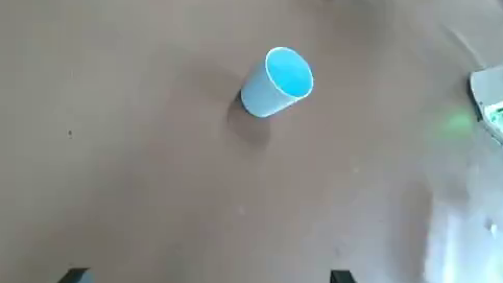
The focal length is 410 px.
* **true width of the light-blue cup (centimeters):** 7
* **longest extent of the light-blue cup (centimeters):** 10
